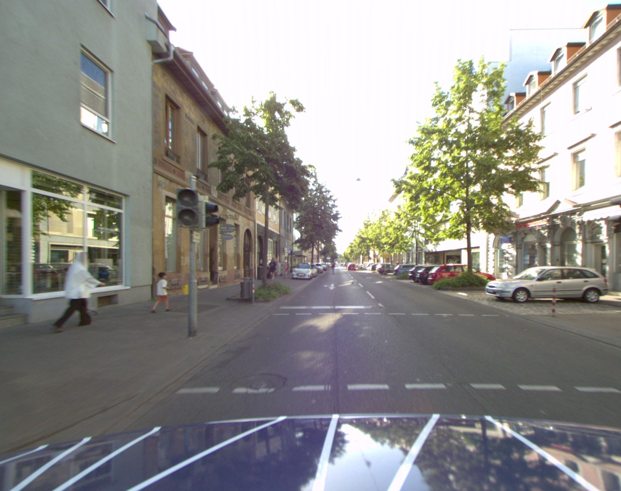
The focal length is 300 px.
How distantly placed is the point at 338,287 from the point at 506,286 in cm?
1017

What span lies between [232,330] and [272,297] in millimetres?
4435

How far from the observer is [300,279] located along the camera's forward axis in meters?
28.1

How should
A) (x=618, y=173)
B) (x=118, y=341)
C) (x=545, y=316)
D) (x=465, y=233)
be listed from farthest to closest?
(x=465, y=233) → (x=618, y=173) → (x=545, y=316) → (x=118, y=341)

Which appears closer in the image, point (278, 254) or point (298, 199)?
point (298, 199)

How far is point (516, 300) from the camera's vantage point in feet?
34.5

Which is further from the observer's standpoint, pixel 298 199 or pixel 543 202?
pixel 543 202

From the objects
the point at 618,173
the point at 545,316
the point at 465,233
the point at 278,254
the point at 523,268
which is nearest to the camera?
the point at 545,316

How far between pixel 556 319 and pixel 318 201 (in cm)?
3008

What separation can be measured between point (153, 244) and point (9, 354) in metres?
6.07

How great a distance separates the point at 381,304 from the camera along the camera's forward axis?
1143 centimetres

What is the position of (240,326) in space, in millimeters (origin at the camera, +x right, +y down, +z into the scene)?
(-1791, 2151, 7887)

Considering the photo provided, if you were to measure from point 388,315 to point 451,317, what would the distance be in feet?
6.33

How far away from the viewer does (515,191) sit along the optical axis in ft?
42.3

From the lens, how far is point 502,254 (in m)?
22.8

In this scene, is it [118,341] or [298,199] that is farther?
[298,199]

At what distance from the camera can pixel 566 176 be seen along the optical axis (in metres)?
15.5

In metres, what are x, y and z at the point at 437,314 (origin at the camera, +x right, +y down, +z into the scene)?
(4.21, 2.28, 9.32)

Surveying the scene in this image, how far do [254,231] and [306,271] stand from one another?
6.30 meters

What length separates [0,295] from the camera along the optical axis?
6686 millimetres

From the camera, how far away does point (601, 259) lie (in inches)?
546

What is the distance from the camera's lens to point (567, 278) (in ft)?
38.0

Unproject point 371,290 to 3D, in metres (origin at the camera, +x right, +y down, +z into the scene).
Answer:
(3.70, 2.68, 17.29)
